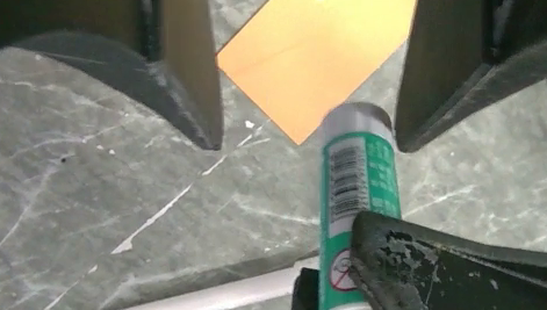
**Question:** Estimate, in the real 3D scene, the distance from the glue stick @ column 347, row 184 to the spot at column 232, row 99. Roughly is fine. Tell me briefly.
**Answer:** I get 34 cm.

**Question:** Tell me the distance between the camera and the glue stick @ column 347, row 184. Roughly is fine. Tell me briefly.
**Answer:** I'd say 11 cm.

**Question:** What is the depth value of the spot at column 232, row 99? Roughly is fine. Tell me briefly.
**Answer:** Roughly 45 cm from the viewpoint.

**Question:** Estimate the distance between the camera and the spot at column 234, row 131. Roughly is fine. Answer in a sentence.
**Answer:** The camera is 46 cm from the spot at column 234, row 131.

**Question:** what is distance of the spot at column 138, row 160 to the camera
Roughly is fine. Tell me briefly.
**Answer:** Its depth is about 45 cm.

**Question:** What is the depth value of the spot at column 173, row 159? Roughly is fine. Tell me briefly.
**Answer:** Around 46 cm.

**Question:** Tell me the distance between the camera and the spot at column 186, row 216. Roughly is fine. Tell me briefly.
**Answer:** Roughly 47 cm.

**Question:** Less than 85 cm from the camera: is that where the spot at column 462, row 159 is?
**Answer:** yes

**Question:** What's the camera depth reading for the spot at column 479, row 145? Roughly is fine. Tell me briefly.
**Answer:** It's 51 cm away.

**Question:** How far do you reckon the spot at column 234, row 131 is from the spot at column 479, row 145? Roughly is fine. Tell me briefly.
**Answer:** Just about 25 cm.

